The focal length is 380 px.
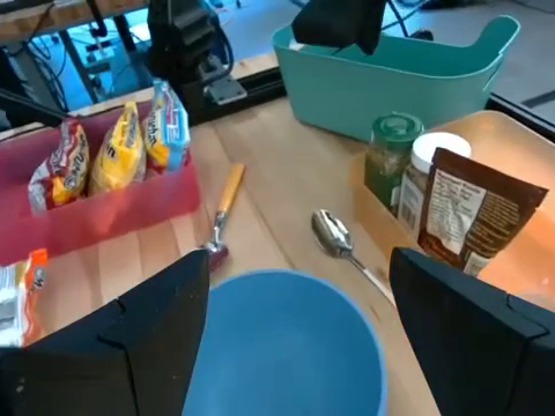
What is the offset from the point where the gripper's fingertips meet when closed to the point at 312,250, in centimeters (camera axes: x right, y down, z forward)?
(2.7, 2.5, 27.9)

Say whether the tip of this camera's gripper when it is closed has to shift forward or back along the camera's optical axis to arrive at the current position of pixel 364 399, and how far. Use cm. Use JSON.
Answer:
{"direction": "forward", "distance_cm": 12.5}

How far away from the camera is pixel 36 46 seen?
1.352 metres

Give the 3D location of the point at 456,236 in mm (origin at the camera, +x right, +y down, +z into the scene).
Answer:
(143, 23, 303)

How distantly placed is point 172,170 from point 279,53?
20.6 cm

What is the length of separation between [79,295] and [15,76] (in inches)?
53.82

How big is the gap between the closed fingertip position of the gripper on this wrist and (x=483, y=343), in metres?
0.048

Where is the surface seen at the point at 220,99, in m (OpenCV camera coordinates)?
(-0.090, -0.170, 0.590)

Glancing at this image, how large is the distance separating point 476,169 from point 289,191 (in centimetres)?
22.5

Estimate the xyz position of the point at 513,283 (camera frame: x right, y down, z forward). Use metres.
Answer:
(0.207, 0.066, 0.331)

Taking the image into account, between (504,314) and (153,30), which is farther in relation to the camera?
(153,30)

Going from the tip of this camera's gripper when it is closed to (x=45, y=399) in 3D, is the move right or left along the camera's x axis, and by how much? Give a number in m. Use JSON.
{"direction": "left", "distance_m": 0.035}

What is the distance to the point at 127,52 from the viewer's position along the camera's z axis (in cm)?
257.2

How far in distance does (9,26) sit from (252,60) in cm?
102.9

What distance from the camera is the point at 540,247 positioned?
0.354 meters

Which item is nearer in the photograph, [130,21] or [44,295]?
[44,295]

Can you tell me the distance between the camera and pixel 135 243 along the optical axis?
16.78 inches

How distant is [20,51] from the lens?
1.276 m

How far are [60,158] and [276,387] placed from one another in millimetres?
322

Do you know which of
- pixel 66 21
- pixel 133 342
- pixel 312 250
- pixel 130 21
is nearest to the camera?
pixel 133 342

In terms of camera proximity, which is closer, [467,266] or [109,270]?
[467,266]

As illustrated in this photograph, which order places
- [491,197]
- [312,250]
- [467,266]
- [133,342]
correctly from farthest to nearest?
[312,250] > [467,266] > [491,197] > [133,342]

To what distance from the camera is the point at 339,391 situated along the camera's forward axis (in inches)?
10.45

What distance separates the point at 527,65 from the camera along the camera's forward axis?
2232mm

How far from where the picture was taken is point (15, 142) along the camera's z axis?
49.0cm

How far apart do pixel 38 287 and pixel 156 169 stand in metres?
0.167

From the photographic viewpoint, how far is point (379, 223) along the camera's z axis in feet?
1.157
